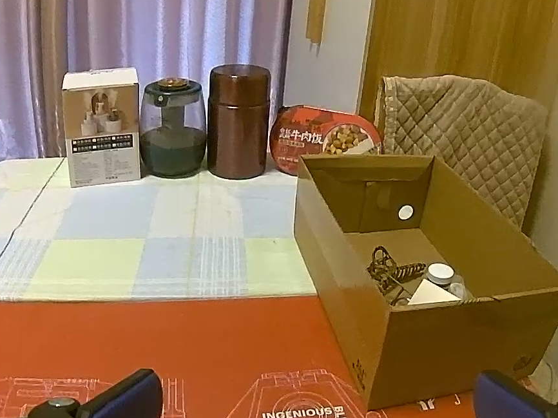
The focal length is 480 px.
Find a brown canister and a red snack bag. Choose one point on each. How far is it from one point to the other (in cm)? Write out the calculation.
Brown canister: at (240, 89), depth ≈ 77.6 cm
Red snack bag: at (304, 131), depth ≈ 85.9 cm
Offset in the image plane ≈ 12.0 cm
Depth offset = 85.9 - 77.6 = 8.3 cm
Distance = √(offset in the image plane² + depth offset²) = √(12.0² + 8.3²) = 14.6 cm
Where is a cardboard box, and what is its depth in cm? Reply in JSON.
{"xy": [404, 354], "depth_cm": 42.1}
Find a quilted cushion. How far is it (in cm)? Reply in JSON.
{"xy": [486, 131], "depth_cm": 97.8}
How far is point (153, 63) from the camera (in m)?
1.514
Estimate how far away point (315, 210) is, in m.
0.575
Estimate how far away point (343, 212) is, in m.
0.713
